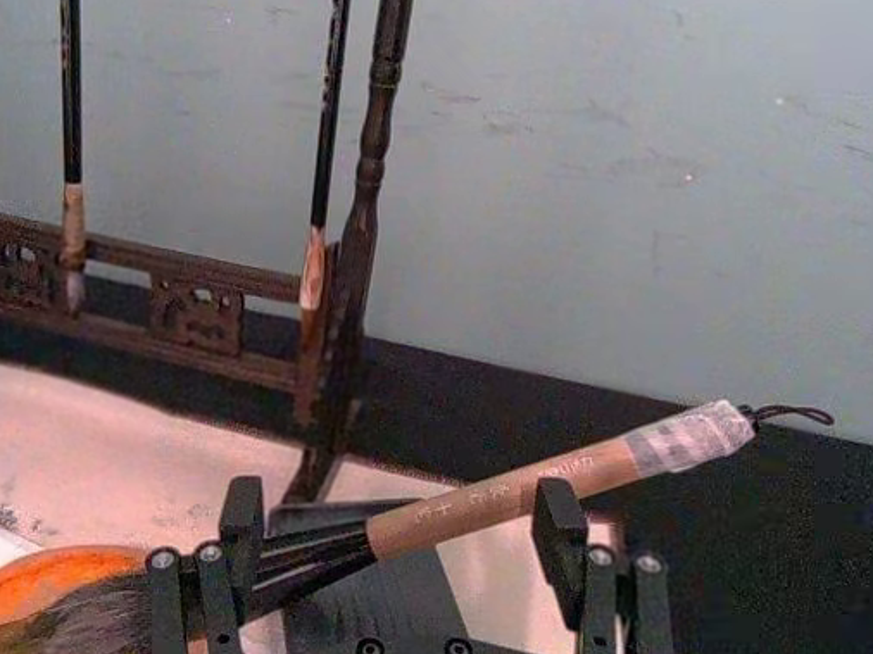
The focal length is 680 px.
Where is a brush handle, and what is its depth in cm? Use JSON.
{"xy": [711, 430], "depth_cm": 19.0}
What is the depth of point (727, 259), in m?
0.439
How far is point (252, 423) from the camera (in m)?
0.388
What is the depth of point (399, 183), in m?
0.476
